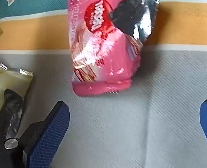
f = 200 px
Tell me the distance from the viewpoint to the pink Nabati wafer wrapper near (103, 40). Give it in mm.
154
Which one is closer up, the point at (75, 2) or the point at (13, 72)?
point at (75, 2)
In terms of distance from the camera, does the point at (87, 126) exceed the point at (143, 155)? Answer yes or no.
Yes.
